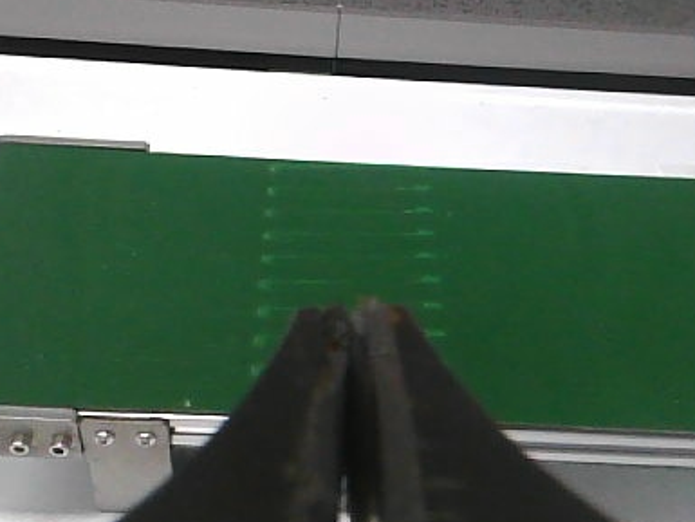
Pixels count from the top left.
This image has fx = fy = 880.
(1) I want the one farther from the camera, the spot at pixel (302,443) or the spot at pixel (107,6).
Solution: The spot at pixel (107,6)
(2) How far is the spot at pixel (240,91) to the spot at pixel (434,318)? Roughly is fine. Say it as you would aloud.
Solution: Two hundred seventy-one millimetres
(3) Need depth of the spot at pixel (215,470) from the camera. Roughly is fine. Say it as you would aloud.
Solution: Seventy-nine millimetres
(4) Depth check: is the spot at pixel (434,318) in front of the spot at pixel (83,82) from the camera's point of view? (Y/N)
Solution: Y
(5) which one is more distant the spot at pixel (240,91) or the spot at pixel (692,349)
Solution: The spot at pixel (240,91)
